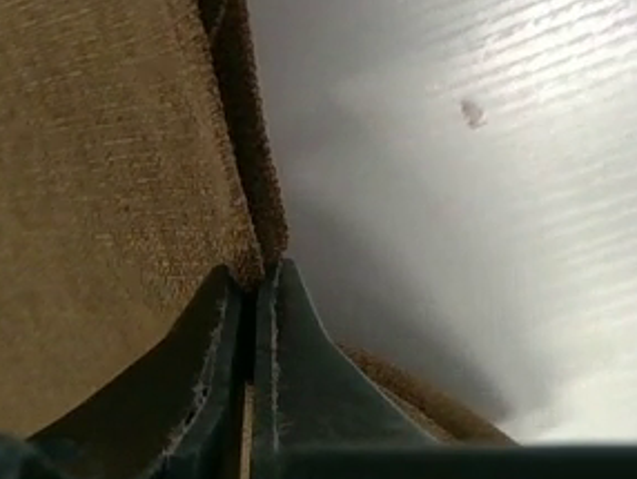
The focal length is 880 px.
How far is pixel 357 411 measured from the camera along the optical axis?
85 millimetres

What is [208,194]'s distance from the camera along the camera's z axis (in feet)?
0.60

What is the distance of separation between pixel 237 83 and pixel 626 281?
0.340 feet

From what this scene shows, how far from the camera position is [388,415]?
8.4 cm

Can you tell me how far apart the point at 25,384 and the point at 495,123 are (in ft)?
0.43

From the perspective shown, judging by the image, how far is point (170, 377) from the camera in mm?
94

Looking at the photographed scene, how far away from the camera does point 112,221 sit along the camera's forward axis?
7.61 inches

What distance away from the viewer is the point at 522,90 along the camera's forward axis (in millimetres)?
186

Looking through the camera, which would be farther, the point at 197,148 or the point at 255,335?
the point at 197,148

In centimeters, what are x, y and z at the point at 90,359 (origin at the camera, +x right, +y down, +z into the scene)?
(-5.5, 2.9, 21.4)

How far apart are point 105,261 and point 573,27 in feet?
0.37

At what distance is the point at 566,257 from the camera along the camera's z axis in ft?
0.68

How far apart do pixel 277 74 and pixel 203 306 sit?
0.08m

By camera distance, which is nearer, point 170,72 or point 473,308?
point 170,72

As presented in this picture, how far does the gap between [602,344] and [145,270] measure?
0.365 ft

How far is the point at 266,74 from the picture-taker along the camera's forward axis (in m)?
0.19

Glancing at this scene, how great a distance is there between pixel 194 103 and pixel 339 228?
4.8cm

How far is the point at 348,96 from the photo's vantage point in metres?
0.19

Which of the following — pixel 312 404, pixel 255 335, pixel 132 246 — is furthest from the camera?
pixel 132 246

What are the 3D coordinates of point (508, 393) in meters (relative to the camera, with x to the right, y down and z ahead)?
(0.048, 0.038, 0.228)

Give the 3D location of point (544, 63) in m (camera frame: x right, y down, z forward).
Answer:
(0.047, -0.037, 0.183)

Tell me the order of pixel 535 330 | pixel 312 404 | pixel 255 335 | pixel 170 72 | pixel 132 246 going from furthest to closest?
pixel 535 330 → pixel 132 246 → pixel 170 72 → pixel 255 335 → pixel 312 404

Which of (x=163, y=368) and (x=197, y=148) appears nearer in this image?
(x=163, y=368)
